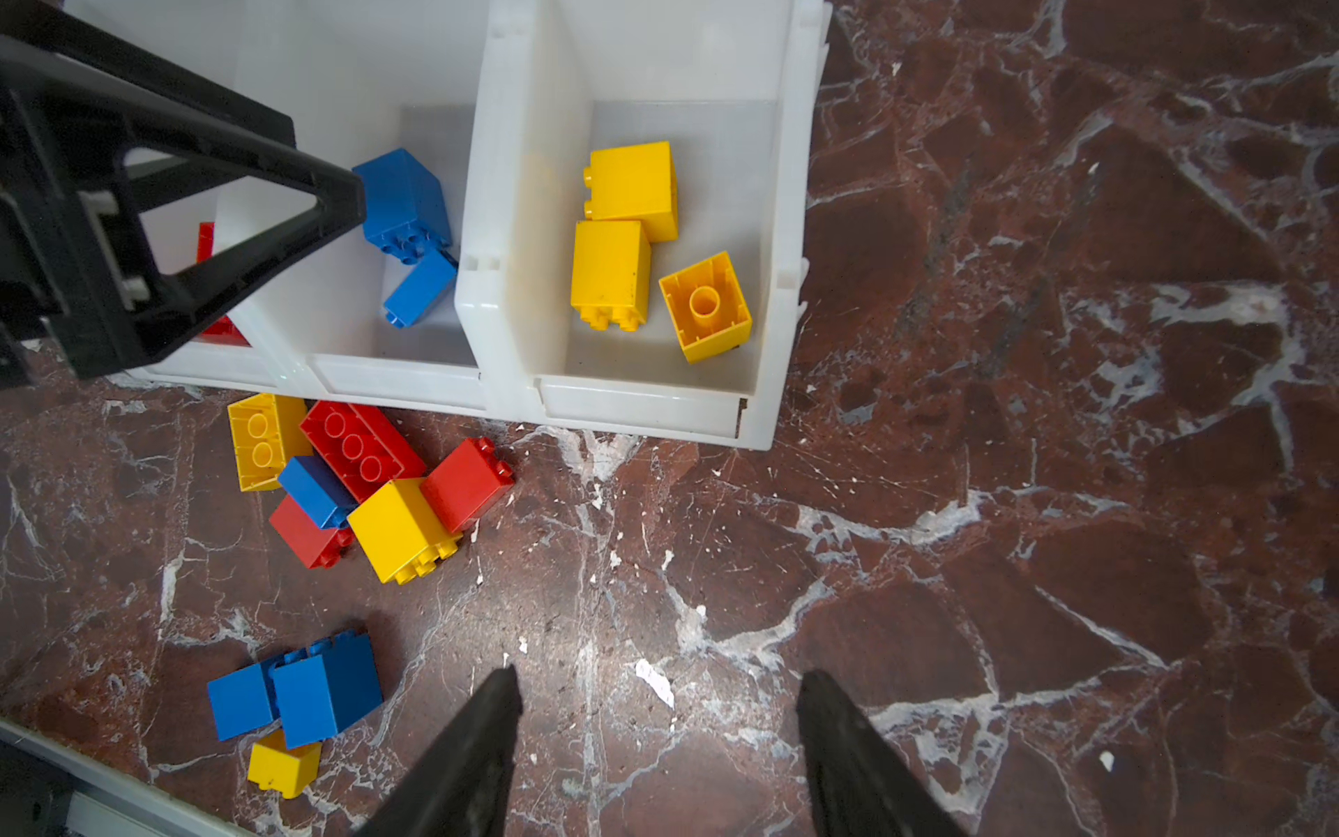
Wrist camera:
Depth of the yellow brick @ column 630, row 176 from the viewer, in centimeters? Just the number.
22.3
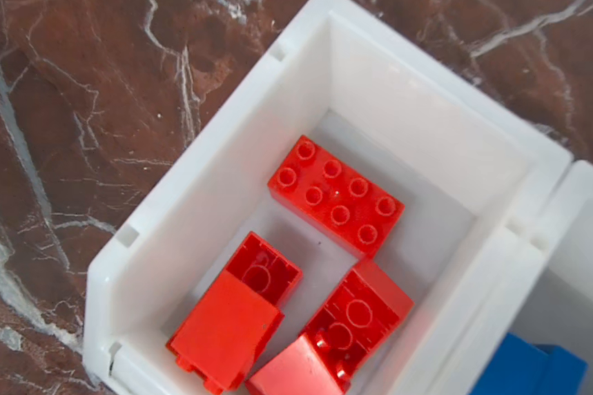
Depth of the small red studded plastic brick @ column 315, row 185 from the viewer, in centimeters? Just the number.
23.7
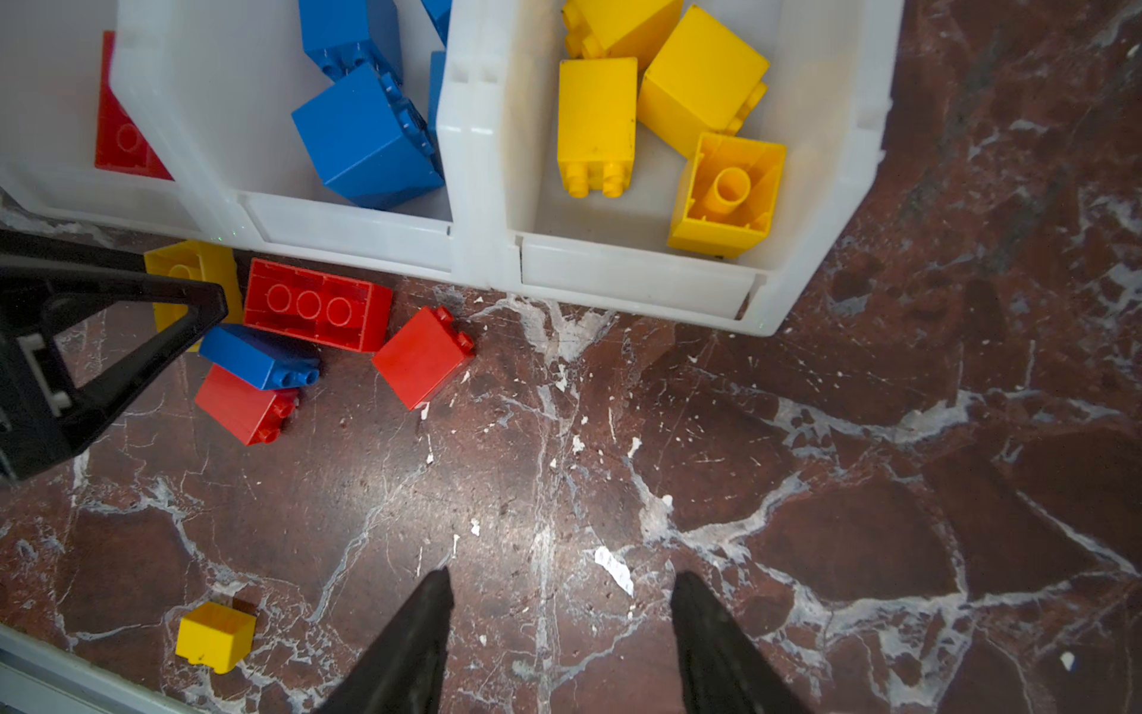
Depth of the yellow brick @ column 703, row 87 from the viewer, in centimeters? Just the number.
16.0
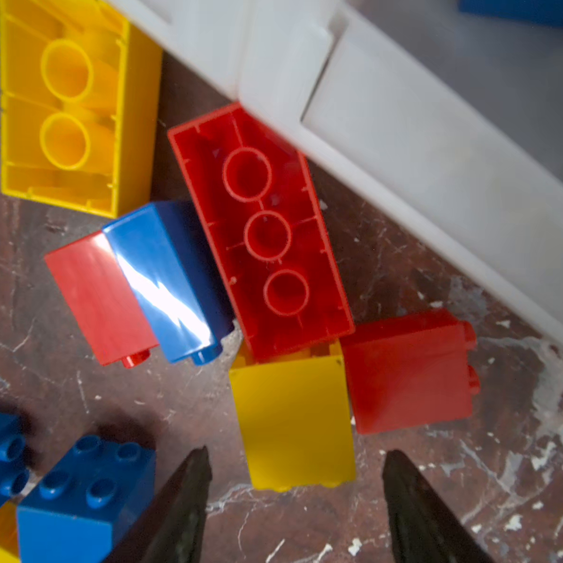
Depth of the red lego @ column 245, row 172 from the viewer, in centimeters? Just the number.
8.7
